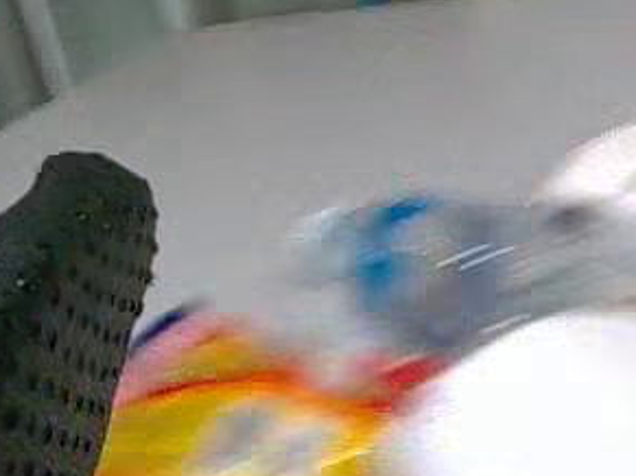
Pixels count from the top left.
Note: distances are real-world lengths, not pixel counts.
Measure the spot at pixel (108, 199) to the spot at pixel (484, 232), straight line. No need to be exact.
about 241 mm

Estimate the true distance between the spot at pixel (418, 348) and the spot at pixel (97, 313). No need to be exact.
about 241 mm

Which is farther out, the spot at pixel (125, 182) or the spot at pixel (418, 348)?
the spot at pixel (418, 348)

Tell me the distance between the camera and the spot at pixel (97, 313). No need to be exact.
about 88 mm

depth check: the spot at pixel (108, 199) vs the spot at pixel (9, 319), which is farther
the spot at pixel (108, 199)

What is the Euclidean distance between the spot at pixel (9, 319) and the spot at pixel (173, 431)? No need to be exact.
about 214 mm

